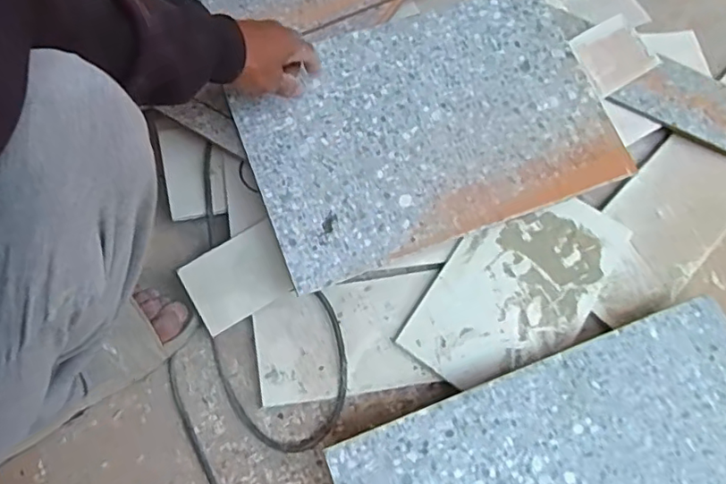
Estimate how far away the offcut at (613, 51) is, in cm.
66.8
